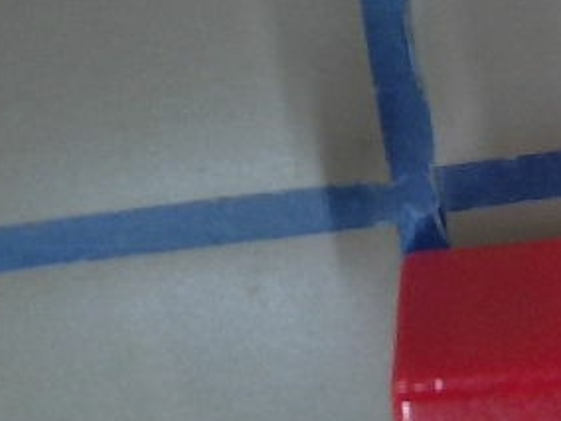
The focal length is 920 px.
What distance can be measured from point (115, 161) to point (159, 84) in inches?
0.74

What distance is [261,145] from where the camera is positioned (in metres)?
0.182

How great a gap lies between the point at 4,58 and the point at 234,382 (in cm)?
8.1

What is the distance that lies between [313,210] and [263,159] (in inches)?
0.56

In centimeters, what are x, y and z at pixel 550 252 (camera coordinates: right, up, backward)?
(5.1, -0.8, -17.2)

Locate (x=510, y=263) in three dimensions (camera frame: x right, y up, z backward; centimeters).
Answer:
(4.3, -1.0, -17.1)

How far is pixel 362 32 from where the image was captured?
0.558ft

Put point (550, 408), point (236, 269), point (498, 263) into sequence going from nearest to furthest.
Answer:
point (550, 408) < point (498, 263) < point (236, 269)

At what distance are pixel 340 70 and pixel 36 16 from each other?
2.30 inches

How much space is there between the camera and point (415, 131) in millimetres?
176

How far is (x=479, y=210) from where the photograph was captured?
0.179 meters

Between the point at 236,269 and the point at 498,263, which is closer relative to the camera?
the point at 498,263

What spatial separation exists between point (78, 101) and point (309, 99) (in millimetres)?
45

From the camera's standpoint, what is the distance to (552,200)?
0.176m

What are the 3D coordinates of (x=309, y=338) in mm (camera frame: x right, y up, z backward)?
(6, -27, -197)

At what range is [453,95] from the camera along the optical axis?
0.172 meters

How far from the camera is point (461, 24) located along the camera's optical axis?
0.166 metres

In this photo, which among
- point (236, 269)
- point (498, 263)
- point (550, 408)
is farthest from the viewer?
point (236, 269)

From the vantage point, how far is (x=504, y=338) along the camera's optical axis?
14.8cm

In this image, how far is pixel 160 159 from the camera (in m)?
0.187

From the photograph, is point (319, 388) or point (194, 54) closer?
point (194, 54)
